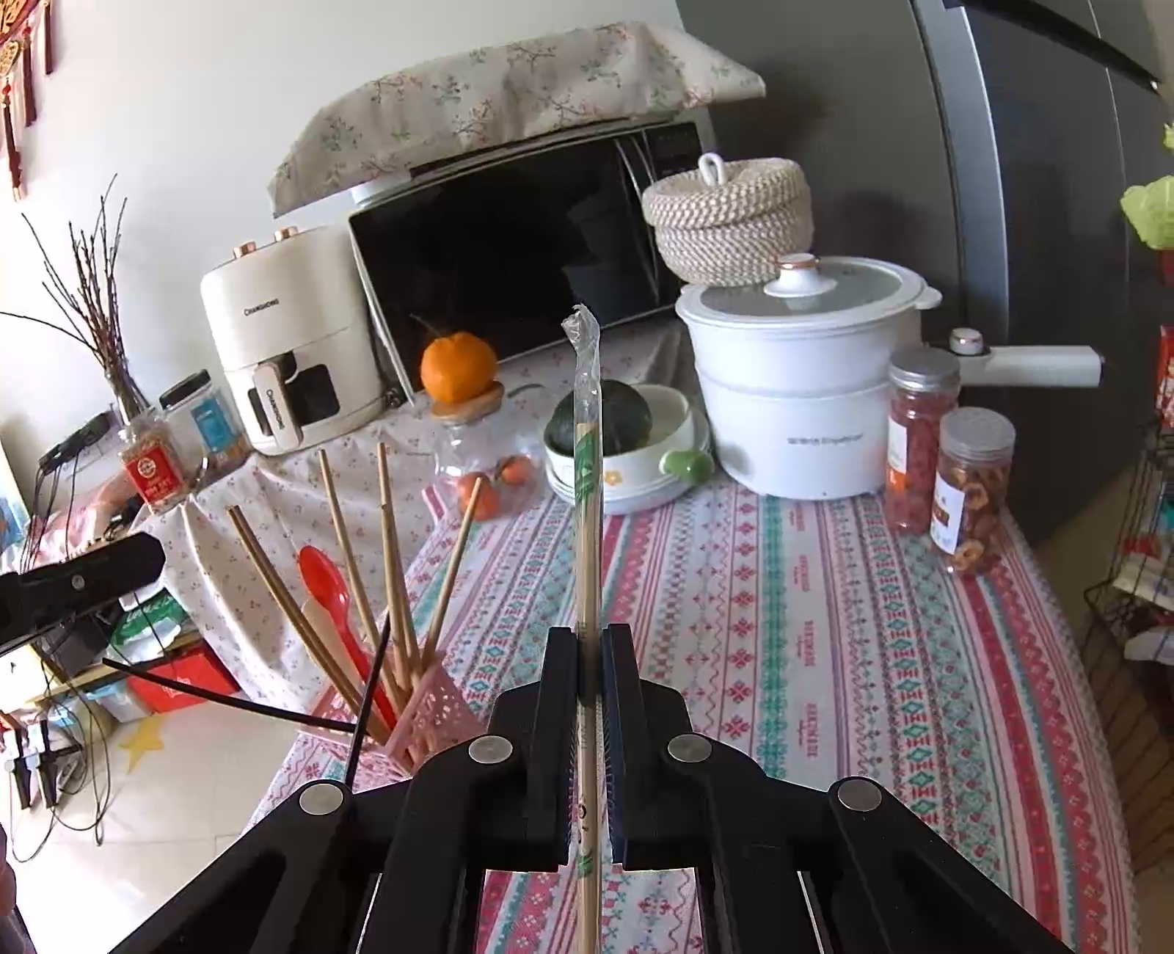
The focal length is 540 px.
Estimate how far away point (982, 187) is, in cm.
39.6
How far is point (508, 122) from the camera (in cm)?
51.6
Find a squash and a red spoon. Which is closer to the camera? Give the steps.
Squash: pixel (458, 365), depth ≈ 54.0 cm
Red spoon: pixel (323, 581), depth ≈ 29.2 cm
Depths: 29.2 < 54.0
Closer: red spoon
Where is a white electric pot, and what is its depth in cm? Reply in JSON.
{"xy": [792, 352], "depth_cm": 39.2}
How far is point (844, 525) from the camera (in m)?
0.44
